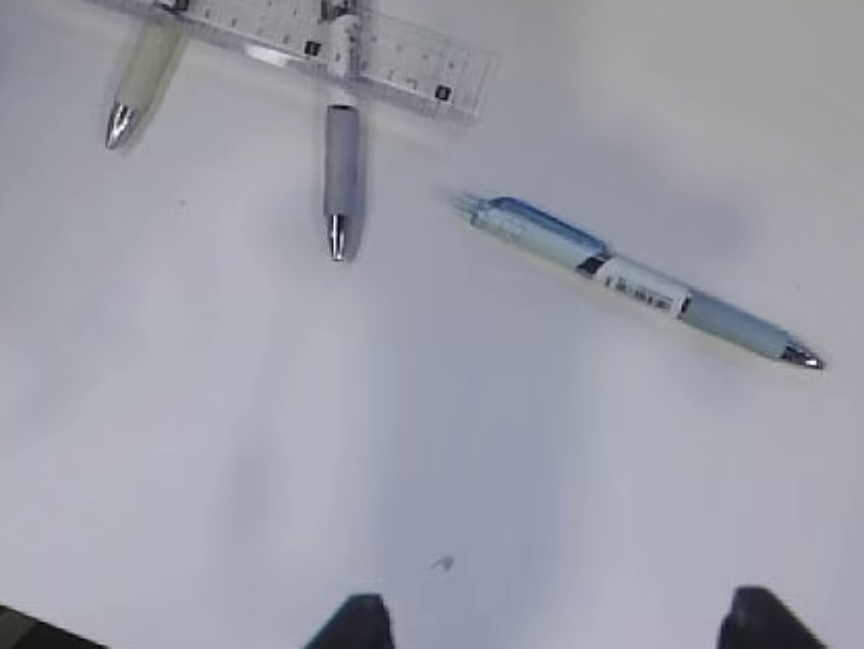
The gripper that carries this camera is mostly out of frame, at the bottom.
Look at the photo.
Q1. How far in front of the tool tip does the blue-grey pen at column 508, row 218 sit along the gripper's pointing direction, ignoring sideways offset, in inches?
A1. 10.4 in

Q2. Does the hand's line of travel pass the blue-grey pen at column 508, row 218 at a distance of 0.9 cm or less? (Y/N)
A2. N

